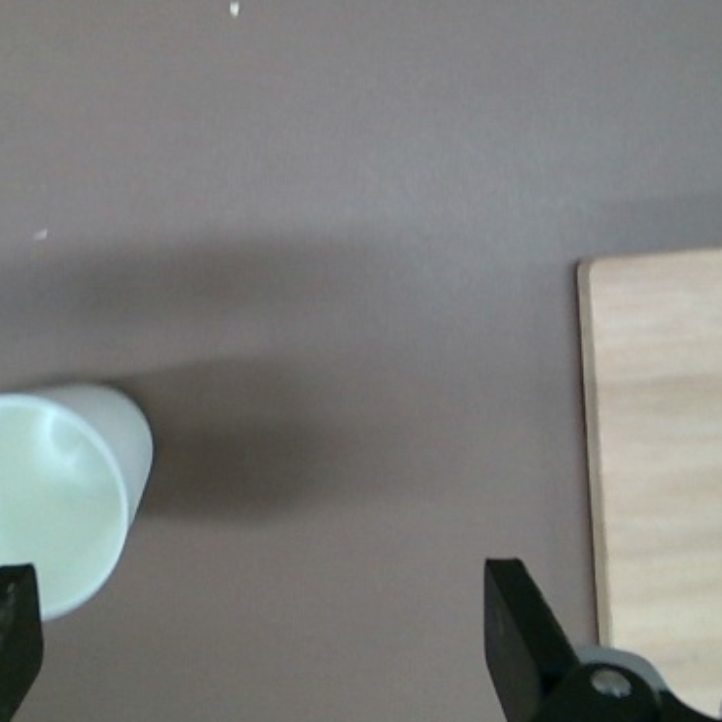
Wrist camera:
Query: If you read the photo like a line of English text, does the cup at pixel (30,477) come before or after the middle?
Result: Before.
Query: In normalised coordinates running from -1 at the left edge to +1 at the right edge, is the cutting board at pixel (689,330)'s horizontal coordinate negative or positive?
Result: Positive.
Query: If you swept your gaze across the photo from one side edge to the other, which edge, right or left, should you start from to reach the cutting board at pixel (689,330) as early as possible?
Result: Right.
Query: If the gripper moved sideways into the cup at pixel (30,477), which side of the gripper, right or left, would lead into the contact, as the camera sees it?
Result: Left.
